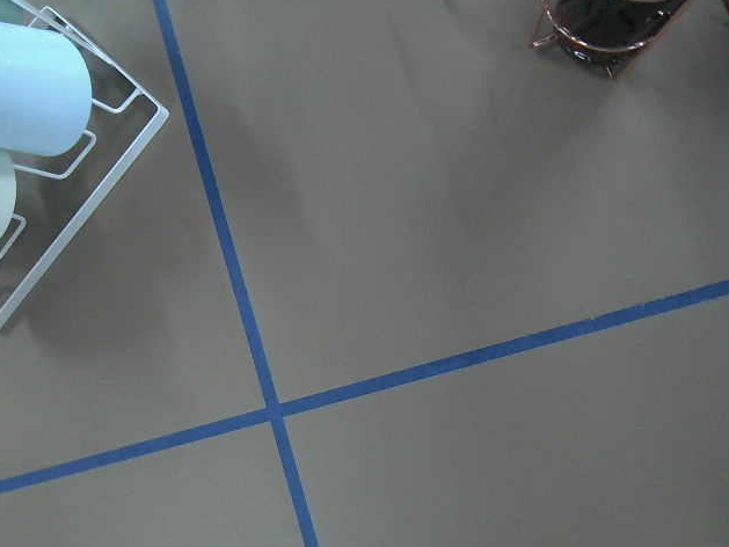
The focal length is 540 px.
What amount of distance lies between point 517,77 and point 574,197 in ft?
0.306

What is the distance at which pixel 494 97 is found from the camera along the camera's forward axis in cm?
38.0

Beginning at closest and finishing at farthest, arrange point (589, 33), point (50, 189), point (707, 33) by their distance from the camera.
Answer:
point (589, 33) → point (707, 33) → point (50, 189)

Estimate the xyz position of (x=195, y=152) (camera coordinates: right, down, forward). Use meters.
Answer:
(-0.129, -0.092, 0.412)

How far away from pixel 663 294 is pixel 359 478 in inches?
9.66

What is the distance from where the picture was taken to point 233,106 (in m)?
0.408

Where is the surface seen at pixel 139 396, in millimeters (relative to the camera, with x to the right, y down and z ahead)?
(-173, 95, 414)

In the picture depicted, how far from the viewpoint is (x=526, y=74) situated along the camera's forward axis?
377 mm

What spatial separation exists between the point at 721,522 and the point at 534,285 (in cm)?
19.7

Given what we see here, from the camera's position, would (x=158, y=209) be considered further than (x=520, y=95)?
Yes

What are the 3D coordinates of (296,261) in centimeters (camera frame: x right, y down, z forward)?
(-5.0, -0.9, 39.8)

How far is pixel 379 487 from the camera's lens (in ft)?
1.267

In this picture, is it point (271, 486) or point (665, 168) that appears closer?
point (665, 168)

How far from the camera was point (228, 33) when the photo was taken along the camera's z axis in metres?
0.410

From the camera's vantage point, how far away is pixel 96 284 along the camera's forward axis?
422 mm

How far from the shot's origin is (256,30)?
40.7 cm

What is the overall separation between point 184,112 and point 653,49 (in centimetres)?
33.8

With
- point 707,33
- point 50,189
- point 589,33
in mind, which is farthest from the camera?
point 50,189

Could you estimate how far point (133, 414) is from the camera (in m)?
0.415

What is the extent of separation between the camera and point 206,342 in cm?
40.7

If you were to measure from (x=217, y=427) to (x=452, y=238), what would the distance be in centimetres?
22.4

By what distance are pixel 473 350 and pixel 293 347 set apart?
0.130 meters

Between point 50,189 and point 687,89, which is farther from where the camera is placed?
point 50,189
